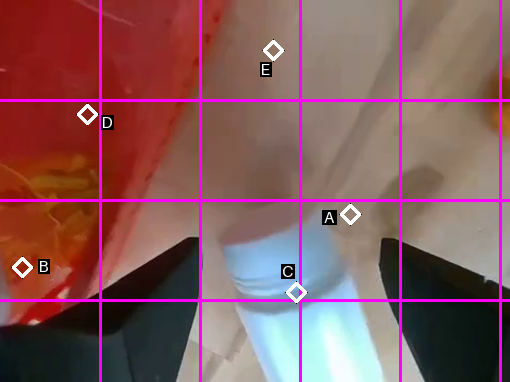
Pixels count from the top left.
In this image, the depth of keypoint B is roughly 88 millimetres.
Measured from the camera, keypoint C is 100 millimetres away.
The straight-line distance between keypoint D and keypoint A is 106 millimetres.
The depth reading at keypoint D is 132 millimetres.
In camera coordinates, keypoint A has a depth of 130 millimetres.
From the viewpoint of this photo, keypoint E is 118 millimetres away.
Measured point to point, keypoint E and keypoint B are 98 millimetres apart.
